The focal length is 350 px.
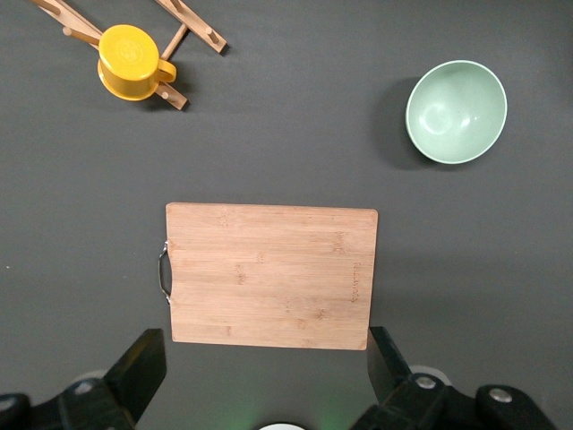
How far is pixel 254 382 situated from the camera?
0.616 meters

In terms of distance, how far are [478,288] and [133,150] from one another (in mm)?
602

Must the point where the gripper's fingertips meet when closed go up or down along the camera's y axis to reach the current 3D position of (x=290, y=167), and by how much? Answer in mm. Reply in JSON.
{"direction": "up", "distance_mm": 141}

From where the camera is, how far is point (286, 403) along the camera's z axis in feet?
2.043

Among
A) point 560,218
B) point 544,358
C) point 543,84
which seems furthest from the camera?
point 544,358

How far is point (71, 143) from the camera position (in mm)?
543

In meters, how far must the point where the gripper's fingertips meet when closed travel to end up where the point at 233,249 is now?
0.401

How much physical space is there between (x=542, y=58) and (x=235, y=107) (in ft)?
1.495

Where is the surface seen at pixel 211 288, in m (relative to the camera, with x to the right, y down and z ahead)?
(-0.128, 0.114, 0.572)

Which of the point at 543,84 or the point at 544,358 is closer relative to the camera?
the point at 543,84

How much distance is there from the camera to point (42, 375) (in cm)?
62.5

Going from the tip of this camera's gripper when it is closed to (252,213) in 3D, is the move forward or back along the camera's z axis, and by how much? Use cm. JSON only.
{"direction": "forward", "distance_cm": 38.1}

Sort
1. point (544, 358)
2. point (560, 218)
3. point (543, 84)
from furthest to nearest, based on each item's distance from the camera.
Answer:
point (544, 358) → point (560, 218) → point (543, 84)

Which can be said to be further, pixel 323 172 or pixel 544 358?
pixel 544 358

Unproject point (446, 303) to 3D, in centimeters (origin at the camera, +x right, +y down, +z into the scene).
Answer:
(26.3, 14.1, 57.8)

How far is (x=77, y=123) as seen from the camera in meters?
0.536

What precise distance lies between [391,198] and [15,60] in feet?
2.004

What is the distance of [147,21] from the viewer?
1.660 ft

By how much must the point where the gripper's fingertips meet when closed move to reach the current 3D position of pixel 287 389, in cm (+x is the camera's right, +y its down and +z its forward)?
(0.8, 24.2, 45.3)

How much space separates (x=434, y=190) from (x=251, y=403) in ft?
1.603

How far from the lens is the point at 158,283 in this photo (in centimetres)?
58.5

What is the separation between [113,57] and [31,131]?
0.797 feet

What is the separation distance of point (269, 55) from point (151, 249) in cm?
35.9

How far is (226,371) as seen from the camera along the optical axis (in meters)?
0.613

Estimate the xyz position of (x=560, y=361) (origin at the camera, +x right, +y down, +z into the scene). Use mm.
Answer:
(466, 245, 593)

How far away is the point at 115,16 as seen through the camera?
1.657 ft
